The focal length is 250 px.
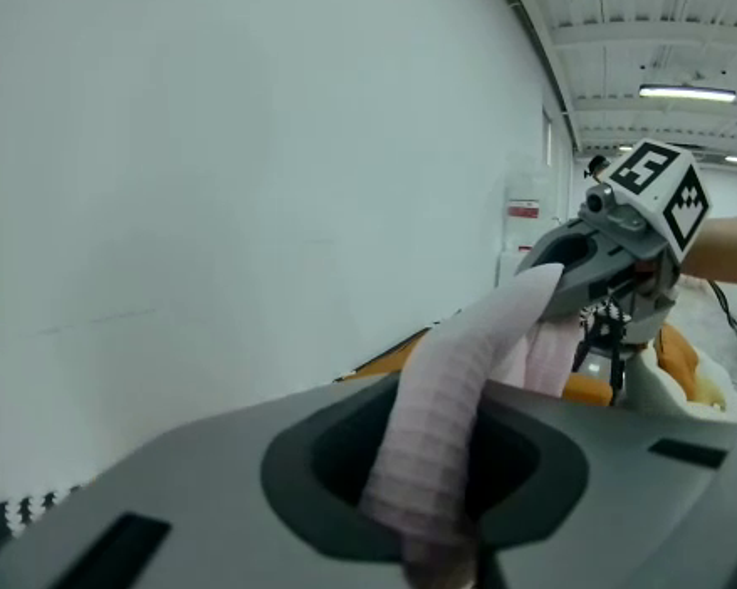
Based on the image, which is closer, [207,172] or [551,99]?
[207,172]

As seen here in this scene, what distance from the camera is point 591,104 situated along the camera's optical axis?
2179mm

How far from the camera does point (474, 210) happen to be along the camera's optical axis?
1051 mm

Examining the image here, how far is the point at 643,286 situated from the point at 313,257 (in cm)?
57.1

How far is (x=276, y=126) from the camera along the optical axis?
17.10 inches

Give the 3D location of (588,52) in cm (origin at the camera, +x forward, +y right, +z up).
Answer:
(123.6, 221.9, 244.2)

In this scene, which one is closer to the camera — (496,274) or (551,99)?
(496,274)

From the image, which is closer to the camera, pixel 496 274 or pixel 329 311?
pixel 329 311

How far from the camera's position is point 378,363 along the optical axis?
69.6cm

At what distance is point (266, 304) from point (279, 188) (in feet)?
0.788

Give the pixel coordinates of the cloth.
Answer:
(452, 411)

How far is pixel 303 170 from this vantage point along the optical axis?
50.2 centimetres

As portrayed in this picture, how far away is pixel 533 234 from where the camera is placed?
1222 millimetres

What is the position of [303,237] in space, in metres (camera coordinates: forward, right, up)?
(0.547, -0.146, 0.122)

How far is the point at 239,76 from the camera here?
0.352 meters

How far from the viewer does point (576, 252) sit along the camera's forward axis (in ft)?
0.618

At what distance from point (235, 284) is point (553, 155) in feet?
14.649

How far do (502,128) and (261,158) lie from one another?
4.530 feet
